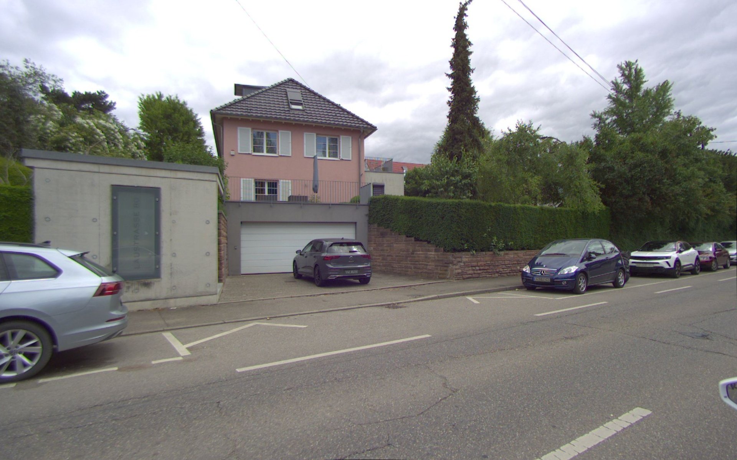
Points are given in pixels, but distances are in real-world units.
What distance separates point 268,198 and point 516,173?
11.8 meters

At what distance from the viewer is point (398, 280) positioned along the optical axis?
12.4 meters

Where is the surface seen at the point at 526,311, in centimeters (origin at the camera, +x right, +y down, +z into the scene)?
(314, 153, 766)

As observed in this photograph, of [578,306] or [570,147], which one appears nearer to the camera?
[578,306]

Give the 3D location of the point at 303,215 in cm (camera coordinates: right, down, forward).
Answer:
(-292, -72, 1630)

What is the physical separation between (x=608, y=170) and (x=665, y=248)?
5188 mm

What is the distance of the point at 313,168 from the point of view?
18.8 m

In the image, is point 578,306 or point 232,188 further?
point 232,188

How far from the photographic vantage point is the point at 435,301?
361 inches

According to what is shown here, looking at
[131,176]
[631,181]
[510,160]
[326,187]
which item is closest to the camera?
[131,176]

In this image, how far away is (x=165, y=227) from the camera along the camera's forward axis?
809cm

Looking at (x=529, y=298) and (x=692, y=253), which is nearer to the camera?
(x=529, y=298)

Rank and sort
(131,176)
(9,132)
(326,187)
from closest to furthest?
(131,176) < (9,132) < (326,187)

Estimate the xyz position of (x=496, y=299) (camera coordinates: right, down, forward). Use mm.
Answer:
(3139, 1604, 9464)

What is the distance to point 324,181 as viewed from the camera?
910 inches

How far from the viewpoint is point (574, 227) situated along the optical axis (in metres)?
18.1

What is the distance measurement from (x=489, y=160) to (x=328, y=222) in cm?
853

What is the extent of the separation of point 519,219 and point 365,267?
7.43 meters

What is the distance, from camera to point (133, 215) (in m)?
7.84

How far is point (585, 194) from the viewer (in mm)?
17666

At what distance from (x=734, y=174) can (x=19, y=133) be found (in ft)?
149

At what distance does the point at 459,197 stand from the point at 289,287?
6.76m

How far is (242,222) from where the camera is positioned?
15678mm
